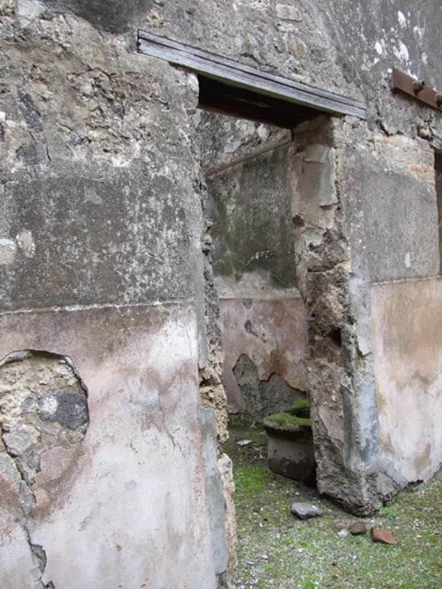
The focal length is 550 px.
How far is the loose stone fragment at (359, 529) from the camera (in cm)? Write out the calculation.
Opposite edges: (348, 528), (367, 528)
True span ≈ 9.9 cm
Apparent span = 367 − 348 = 19 px
Distance from the camera = focal length × true span / apparent span = 550 × 9.9 / 19 = 286.6 cm
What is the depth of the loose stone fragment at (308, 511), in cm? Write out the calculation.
Opposite edges: (290, 511), (322, 511)
True span ≈ 18.5 cm
Apparent span = 322 − 290 = 32 px
Distance from the camera = focal length × true span / apparent span = 550 × 18.5 / 32 = 318.0 cm
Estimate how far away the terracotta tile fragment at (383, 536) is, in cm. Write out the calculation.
Opposite edges: (370, 534), (396, 539)
True span ≈ 14.2 cm
Apparent span = √((396 − 370)² + (539 − 534)²) = 26 px
Distance from the camera = focal length × true span / apparent span = 550 × 14.2 / 26 = 300.4 cm
